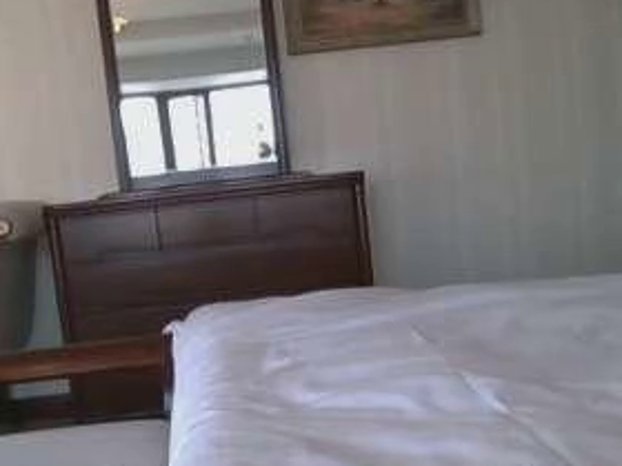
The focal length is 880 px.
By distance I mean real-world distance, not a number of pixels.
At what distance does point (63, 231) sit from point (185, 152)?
686 millimetres

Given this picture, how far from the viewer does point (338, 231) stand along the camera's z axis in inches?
126.59

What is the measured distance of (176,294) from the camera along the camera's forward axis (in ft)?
10.363

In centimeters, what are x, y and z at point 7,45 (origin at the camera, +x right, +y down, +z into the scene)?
(-122.4, -75.5, 354.0)

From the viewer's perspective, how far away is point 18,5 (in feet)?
11.611

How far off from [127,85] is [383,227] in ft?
3.926

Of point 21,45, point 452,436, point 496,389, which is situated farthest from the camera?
point 21,45

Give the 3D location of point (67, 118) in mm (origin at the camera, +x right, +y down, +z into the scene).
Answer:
(-991, -463, 3571)

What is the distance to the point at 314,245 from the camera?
3208 millimetres

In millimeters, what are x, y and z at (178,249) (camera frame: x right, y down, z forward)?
(-478, 63, 3156)

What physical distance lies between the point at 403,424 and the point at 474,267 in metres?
3.022

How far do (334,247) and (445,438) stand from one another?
8.169ft

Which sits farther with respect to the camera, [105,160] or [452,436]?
[105,160]

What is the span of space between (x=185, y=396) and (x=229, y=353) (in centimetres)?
10.5

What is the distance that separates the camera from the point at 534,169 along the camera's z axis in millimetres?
3766

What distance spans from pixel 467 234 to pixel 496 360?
2804mm

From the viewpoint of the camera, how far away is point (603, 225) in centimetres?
380.3

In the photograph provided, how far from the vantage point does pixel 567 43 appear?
12.344ft

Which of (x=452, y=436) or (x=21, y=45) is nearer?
(x=452, y=436)

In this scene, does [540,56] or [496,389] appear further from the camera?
[540,56]

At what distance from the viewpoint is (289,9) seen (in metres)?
3.623

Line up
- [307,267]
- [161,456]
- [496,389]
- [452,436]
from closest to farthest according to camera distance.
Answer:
[452,436]
[496,389]
[161,456]
[307,267]

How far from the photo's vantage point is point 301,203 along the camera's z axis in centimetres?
319.8
